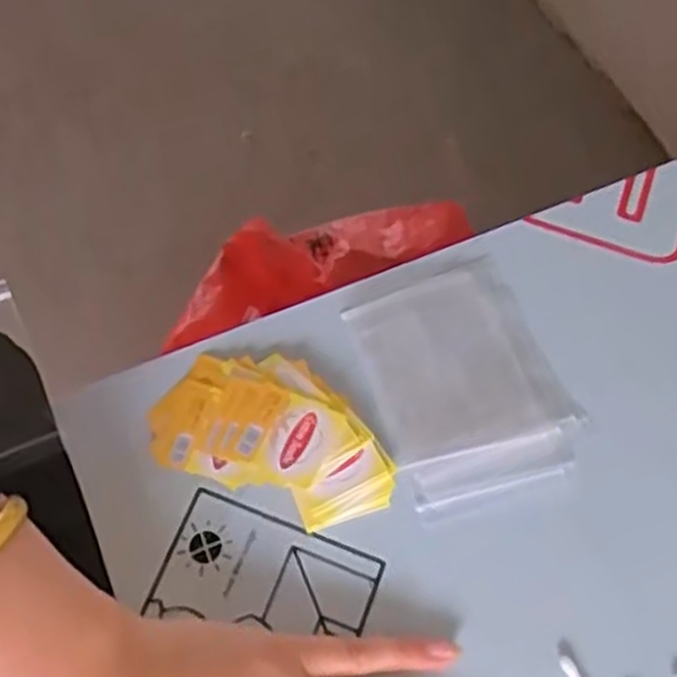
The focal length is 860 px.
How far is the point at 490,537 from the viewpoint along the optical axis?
0.377 meters

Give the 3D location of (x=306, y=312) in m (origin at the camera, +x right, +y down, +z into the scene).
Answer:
(-0.016, -0.013, 0.427)

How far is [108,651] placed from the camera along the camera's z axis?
1.032ft

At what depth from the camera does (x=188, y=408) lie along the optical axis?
397 mm

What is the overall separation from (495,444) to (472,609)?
0.238 ft

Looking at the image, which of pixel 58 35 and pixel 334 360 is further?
pixel 58 35

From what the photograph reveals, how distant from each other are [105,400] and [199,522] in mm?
73

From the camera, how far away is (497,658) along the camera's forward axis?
0.356 m

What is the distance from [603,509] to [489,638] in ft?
0.254

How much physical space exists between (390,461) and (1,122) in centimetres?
91.3

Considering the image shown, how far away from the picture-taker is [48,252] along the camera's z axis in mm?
1101

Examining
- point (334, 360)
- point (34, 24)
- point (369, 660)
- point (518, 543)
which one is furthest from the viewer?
point (34, 24)

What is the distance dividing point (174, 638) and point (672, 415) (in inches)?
9.63

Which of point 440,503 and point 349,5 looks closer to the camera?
point 440,503

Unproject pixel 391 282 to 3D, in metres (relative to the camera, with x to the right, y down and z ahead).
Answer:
(0.027, -0.028, 0.436)

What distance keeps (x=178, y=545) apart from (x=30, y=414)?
92mm

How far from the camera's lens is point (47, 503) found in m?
0.382

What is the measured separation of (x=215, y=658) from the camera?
32.8 centimetres

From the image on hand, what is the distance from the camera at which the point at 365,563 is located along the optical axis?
37.1 centimetres

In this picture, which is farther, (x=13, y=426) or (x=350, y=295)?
(x=350, y=295)

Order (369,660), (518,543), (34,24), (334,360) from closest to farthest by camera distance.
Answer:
(369,660), (518,543), (334,360), (34,24)

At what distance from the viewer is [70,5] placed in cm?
128.8

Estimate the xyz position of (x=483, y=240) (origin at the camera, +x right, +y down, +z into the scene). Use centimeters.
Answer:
(7.4, -5.0, 44.6)
